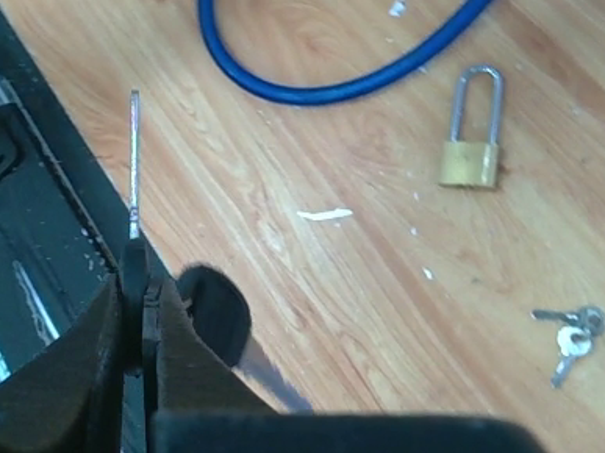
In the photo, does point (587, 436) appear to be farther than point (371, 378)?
No

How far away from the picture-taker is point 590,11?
407 mm

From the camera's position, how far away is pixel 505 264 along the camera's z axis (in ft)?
1.34

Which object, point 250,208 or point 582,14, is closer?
point 582,14

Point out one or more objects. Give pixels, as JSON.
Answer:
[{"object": "thin flat key", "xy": [135, 147]}]

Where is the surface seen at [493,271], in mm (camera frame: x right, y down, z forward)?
(104, 25, 409)

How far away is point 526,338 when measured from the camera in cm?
40.2

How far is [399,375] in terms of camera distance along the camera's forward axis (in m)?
0.42

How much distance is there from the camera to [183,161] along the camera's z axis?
468 mm

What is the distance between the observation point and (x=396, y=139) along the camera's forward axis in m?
0.43

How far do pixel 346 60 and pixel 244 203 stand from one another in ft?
0.37

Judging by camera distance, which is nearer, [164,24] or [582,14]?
[582,14]

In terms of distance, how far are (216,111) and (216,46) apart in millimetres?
45

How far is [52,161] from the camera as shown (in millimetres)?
508

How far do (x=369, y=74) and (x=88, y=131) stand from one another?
8.43 inches

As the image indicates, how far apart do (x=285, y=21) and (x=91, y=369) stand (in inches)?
15.78

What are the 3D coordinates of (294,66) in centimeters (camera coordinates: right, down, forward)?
(-0.7, -10.7, 45.1)

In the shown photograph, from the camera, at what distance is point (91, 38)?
1.641ft
